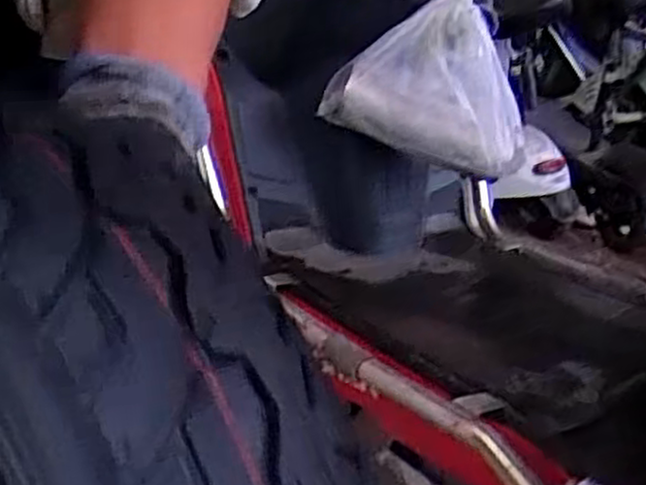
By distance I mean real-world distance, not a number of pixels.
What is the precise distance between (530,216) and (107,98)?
5.327ft

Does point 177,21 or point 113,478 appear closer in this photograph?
point 113,478

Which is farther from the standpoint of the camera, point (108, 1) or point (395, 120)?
point (395, 120)

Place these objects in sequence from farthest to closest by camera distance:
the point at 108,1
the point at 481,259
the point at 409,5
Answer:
the point at 481,259
the point at 409,5
the point at 108,1

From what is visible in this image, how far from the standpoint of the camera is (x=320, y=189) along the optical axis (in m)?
0.926

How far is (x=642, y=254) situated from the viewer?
5.810 ft

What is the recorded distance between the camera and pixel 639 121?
6.308 ft

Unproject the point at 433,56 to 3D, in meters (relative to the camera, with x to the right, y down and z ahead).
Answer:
(0.117, -0.199, 0.828)

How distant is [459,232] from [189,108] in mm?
841

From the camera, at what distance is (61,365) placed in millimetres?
170

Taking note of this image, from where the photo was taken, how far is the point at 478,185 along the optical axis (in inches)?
43.64

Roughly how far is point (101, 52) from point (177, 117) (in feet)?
0.150

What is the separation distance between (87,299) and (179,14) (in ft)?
0.604

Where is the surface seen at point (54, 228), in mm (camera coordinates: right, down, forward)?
(-65, -3, 182)

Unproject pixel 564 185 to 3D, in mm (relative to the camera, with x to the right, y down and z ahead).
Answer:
(501, -120, 1654)

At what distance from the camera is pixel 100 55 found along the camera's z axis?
306 mm

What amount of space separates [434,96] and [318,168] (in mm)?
169

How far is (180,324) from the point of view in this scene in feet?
0.580

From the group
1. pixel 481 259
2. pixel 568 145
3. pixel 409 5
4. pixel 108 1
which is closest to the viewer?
pixel 108 1

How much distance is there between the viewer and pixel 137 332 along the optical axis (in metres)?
0.173

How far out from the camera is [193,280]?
7.20 inches

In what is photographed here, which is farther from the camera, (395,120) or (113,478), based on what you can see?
(395,120)

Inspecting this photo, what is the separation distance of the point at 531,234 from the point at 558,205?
8.7cm
